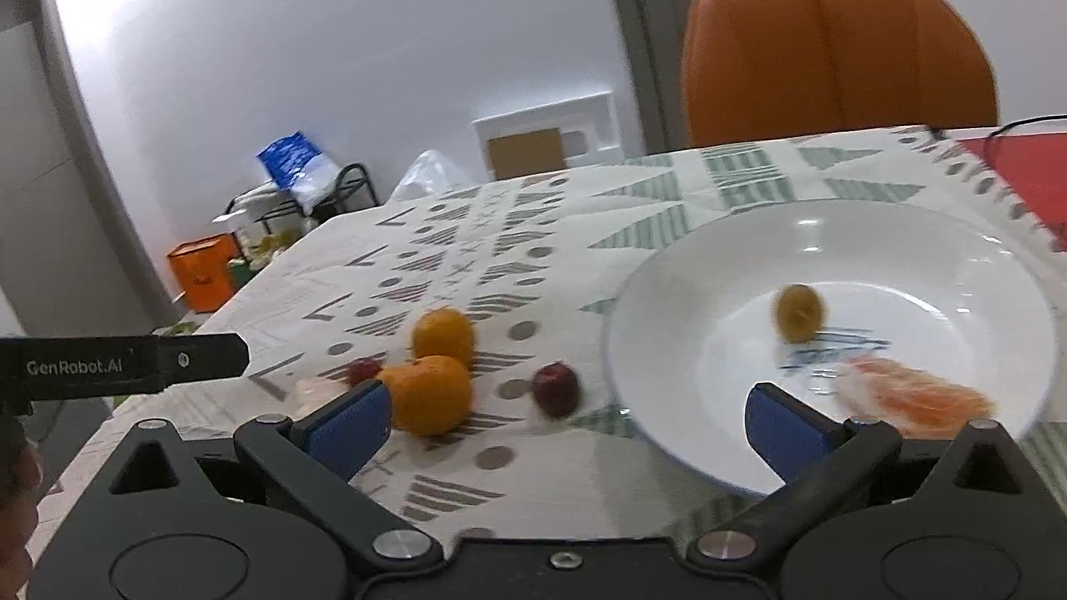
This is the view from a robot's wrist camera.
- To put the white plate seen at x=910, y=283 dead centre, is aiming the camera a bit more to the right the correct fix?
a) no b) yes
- b)
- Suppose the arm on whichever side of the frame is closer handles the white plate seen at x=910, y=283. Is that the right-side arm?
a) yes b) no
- a)
